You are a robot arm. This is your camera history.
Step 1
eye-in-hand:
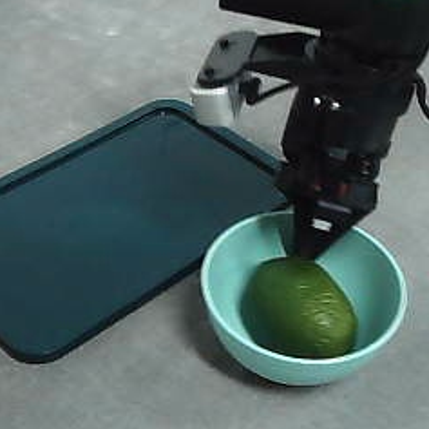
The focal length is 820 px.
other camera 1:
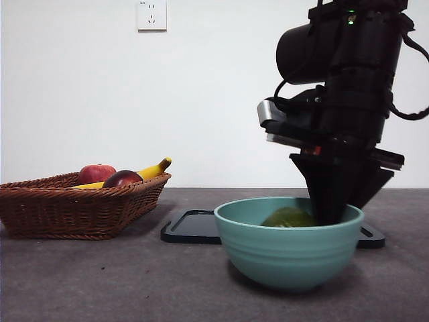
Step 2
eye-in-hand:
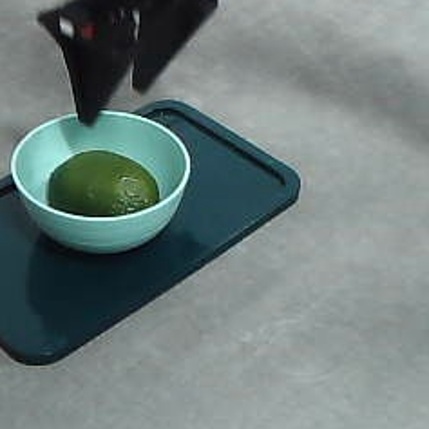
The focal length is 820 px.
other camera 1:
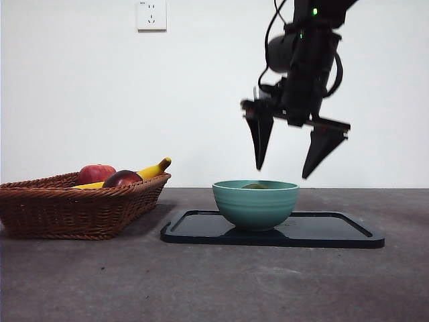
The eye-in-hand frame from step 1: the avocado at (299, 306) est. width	75 mm
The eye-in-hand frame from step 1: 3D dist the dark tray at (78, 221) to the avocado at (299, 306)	191 mm
